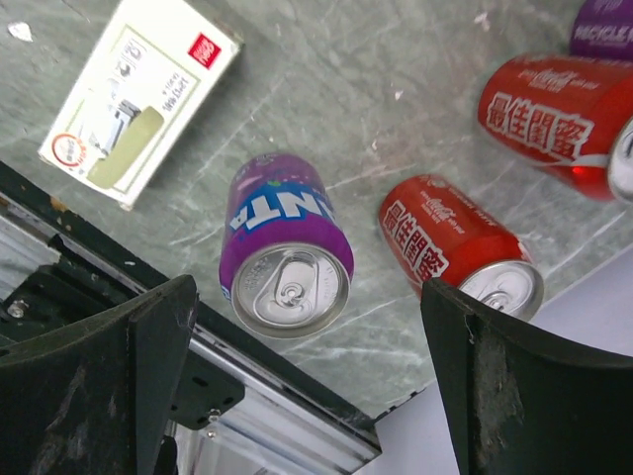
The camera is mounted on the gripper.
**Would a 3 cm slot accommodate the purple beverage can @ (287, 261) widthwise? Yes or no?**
No

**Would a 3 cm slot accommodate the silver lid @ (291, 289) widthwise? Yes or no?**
No

